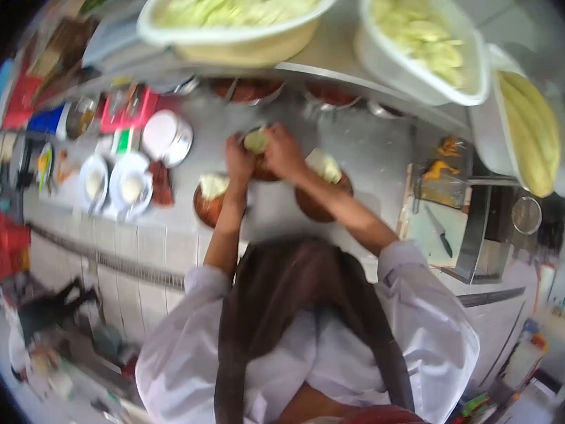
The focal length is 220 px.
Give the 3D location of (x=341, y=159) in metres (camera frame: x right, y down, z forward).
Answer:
(0.198, -0.179, 0.700)

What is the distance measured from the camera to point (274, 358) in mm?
187

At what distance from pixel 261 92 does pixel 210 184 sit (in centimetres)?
32.8

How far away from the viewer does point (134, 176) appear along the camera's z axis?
2.052ft

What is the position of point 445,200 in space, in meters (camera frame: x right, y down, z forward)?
(0.628, -0.054, 0.671)

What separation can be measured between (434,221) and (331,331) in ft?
2.371

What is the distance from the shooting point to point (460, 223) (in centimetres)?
68.5

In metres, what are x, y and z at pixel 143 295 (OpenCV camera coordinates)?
(-1.317, 0.752, 1.611)

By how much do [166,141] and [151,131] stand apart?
0.073m

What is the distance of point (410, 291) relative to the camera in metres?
0.234

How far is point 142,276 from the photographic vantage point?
1.649 meters

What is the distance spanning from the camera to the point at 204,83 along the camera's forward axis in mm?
675

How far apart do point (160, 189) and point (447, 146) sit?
1093 mm

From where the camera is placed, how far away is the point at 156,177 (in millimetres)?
655

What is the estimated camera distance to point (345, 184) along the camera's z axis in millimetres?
651

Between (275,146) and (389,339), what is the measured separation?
1.356 feet

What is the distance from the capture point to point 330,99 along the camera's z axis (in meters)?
0.560

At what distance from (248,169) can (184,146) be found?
28.2 cm
